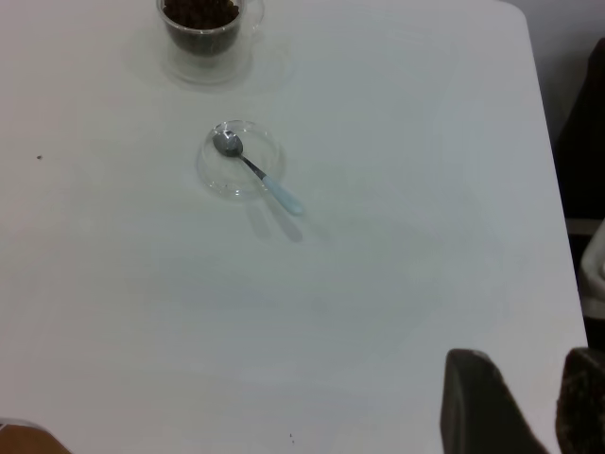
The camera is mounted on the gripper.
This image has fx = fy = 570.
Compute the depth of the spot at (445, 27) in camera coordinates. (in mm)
696 mm
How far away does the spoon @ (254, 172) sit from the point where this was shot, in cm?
56.6 cm
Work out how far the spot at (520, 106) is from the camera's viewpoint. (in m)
0.640 m
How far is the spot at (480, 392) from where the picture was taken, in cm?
10.3 cm
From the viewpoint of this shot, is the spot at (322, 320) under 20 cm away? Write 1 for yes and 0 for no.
0
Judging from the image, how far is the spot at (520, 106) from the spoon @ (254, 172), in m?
0.308 m
